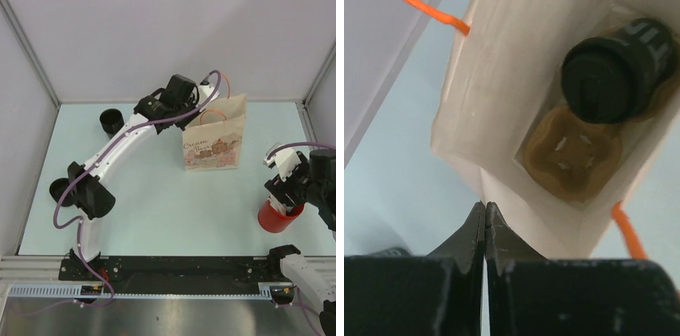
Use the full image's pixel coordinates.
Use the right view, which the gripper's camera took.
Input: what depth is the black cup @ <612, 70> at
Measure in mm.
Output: 242 millimeters
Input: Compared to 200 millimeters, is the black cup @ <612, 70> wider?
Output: No
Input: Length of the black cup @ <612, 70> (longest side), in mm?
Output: 118 millimeters
